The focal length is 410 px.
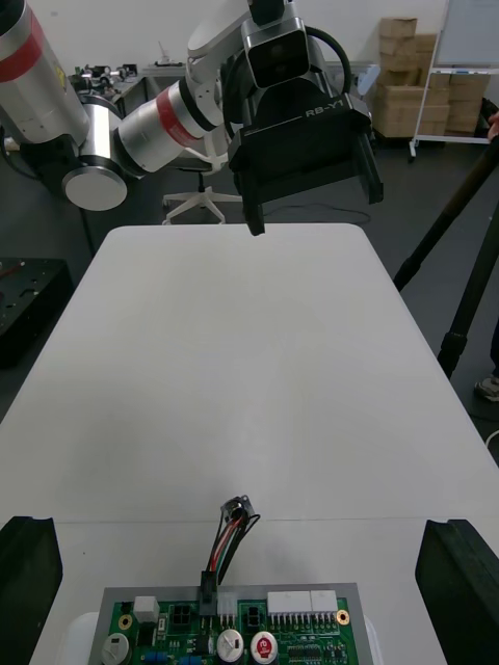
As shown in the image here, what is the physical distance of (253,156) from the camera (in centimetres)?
32.8

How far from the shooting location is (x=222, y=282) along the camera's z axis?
0.96 m

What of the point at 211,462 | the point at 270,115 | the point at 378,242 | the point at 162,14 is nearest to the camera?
the point at 270,115

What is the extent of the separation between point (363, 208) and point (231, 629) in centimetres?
321.7

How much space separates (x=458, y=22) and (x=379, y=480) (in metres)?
4.20

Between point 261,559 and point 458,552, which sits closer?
point 458,552

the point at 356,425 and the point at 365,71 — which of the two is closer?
the point at 356,425

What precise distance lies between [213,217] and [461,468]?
267.7 cm

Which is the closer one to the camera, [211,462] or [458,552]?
[458,552]

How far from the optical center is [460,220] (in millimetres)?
2940

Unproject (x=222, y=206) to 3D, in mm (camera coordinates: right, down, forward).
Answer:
(-154, -950, 3045)

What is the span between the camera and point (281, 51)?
0.918ft

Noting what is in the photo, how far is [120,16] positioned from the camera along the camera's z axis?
395.0cm

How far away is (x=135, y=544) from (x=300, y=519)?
20.3cm

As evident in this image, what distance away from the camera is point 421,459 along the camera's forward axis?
1.880ft

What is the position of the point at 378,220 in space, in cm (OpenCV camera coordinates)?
(96.8, -80.9, 291.9)

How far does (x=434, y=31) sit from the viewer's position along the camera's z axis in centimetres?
383.3

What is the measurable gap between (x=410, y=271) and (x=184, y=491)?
1015 millimetres

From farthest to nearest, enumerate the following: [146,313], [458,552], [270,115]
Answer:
[146,313] → [270,115] → [458,552]

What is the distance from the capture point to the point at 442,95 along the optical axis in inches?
147.59

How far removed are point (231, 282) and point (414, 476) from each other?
0.57m

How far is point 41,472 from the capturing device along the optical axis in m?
0.57

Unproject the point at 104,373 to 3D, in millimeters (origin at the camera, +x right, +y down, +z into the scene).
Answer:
(-245, 70, 719)
